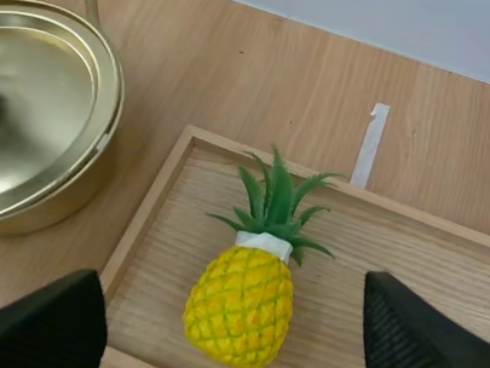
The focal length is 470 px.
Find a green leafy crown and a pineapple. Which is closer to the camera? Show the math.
Green leafy crown: pixel (275, 195), depth ≈ 27.9 cm
Pineapple: pixel (237, 316), depth ≈ 23.7 cm
Compare the depths: 23.7 < 27.9
Closer: pineapple
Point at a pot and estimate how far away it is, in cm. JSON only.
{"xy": [9, 167], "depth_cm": 26.0}
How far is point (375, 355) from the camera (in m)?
0.10
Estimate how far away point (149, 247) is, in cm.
30.9
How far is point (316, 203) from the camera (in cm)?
33.1
